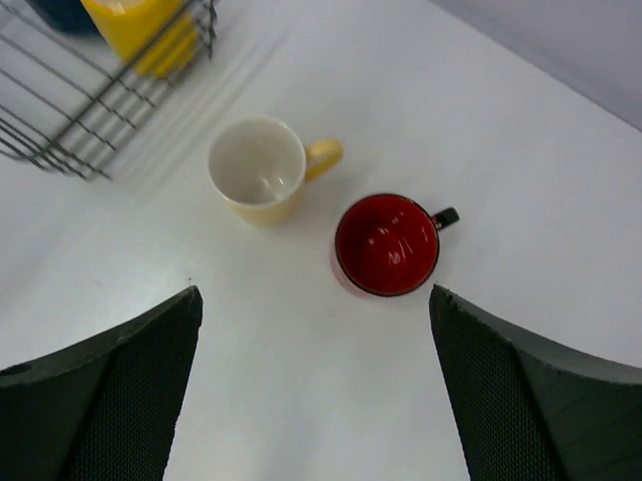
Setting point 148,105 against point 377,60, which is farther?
point 377,60

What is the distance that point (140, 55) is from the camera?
0.325 meters

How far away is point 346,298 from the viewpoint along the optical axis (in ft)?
1.302

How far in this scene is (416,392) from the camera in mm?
384

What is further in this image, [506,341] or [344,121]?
[344,121]

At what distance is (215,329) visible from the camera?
382 mm

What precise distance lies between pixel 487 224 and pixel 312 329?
218 millimetres

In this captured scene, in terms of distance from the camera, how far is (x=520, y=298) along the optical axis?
40.9cm

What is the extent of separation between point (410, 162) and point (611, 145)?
0.244 m

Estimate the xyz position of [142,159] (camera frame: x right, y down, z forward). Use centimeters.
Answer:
(-18.5, -8.6, 40.9)

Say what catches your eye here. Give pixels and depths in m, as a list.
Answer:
- red mug (387, 245): 0.386 m

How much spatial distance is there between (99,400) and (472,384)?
9.2cm

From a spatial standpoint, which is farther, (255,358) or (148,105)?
(148,105)

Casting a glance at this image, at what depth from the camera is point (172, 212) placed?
40.1cm

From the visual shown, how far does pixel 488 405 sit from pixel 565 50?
0.502m

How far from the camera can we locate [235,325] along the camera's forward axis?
0.384m

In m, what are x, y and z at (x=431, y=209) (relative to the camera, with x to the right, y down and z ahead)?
(0.121, -0.034, 0.421)

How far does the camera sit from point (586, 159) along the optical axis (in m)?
0.447
